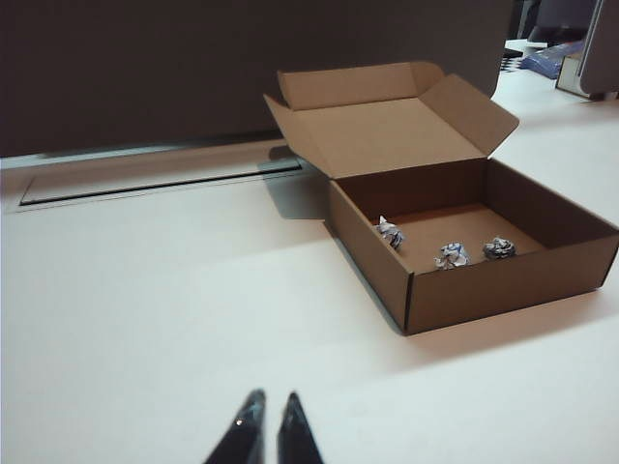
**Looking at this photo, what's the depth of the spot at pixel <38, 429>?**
About 292 millimetres from the camera.

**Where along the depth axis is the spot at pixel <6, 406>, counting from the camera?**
308 millimetres from the camera.

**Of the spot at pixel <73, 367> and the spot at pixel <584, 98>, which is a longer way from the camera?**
Farther: the spot at pixel <584, 98>

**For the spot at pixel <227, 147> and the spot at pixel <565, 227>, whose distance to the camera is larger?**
The spot at pixel <227, 147> is the more distant one.

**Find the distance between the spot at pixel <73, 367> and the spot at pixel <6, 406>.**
About 48 millimetres, straight-line.

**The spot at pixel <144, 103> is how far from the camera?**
Looks like 660 millimetres.

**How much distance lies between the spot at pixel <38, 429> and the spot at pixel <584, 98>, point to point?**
Estimated: 1082 millimetres.

